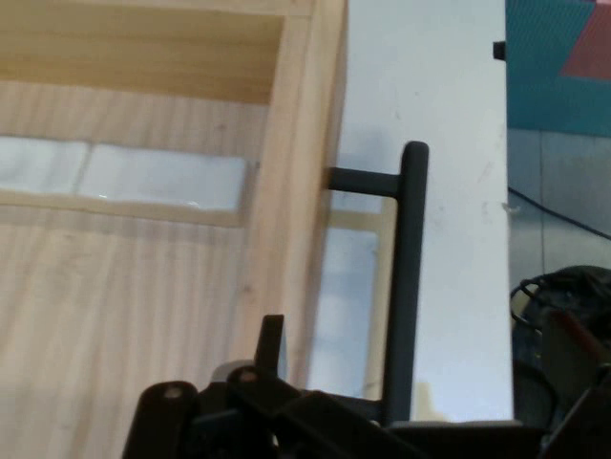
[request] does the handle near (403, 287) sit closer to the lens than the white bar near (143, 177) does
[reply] Yep.
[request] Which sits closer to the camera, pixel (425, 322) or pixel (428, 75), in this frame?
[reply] Pixel (425, 322).
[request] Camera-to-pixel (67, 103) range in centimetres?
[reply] 41.3 centimeters.
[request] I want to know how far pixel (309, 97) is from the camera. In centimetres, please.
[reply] 29.6 centimeters.
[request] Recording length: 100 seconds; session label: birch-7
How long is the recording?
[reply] The recording is 100 seconds long.
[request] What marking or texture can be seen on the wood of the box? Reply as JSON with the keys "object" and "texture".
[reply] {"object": "wooden box", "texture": "wood grain"}
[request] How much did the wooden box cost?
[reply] The photo can't show what the wooden box cost.
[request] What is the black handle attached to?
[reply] the side of the wooden box
